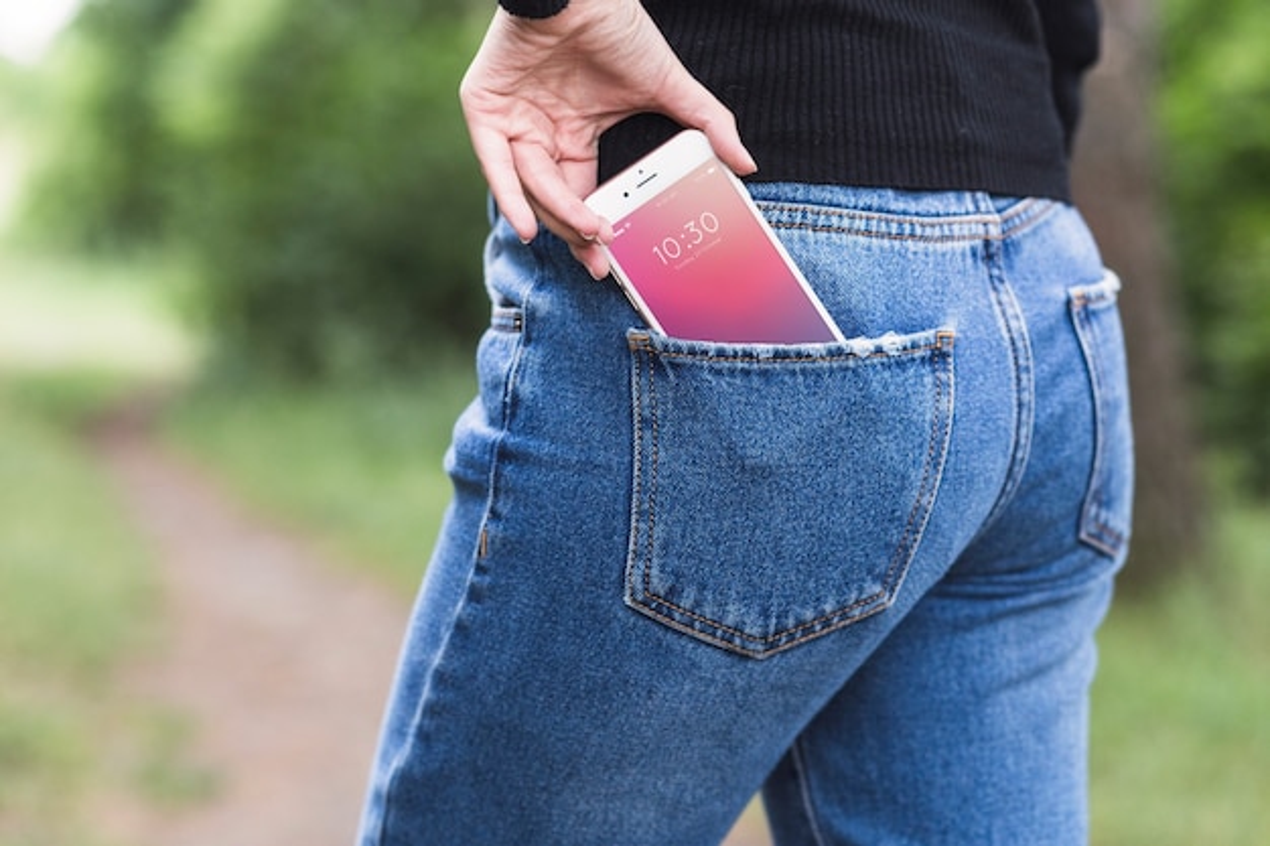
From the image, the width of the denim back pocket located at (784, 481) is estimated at 16.3 cm.
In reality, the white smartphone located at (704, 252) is 7.3 cm wide.
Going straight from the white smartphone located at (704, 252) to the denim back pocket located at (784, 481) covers 11.7 cm.
